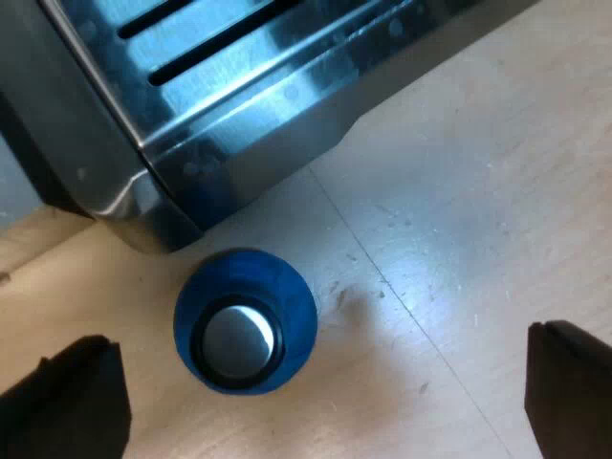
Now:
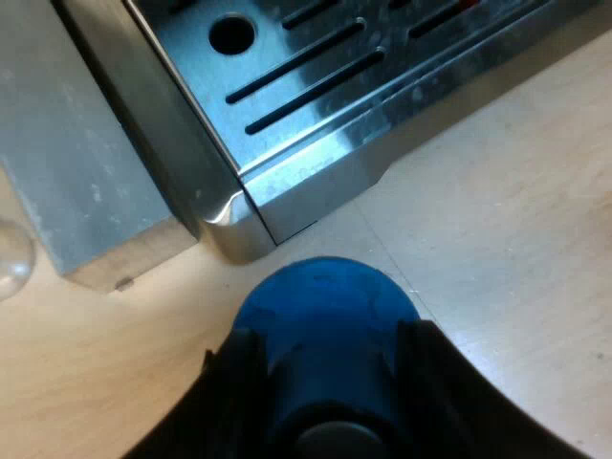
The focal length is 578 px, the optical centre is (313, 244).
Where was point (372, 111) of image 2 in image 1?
[333, 52]
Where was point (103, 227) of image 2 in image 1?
out of view
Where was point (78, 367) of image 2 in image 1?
out of view
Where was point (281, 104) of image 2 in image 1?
[201, 40]
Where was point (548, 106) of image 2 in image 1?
[553, 35]
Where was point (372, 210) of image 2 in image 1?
[331, 176]
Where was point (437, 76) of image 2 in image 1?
[422, 2]
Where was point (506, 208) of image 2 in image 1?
[498, 171]
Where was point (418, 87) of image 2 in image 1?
[396, 18]
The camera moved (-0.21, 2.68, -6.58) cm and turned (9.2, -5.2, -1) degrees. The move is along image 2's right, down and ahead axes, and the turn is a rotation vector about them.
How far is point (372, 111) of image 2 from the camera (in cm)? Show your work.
Match in image 1: (333, 52)
Lens distortion: small
Corrected for the turn = (333, 52) rotated by (-9.2, 5.2, 1) degrees = (387, 150)
Shift in y = 150 − 111 = 39 px
Pixels from centre = 150 − 244 = -94 px
Depth = (focal length × move down − pixels from centre × move ahead) ÷ shift = (578 × 2.68 − (-94) × (-6.58)) ÷ 39 = (1549.04 − 618.52) ÷ 39 = 930.52 ÷ 39 = 23.9 cm
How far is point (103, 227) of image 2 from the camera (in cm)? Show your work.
Match in image 1: out of view, so can't triangulate
Depth by eye ≈ 23.5 cm
